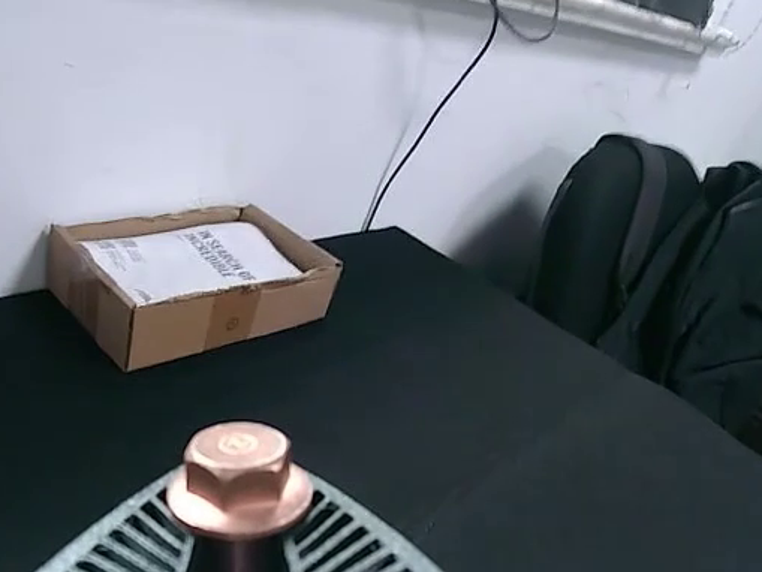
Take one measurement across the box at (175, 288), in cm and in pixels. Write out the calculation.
Physical span ≈ 23.1 cm
Edge pixels: (62, 301), (340, 270)
Span in the image = √((340 − 62)² + (301 − 270)²) = 280 px
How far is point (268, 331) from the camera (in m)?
0.578
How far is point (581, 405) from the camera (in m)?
0.656
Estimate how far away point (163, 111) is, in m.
0.521
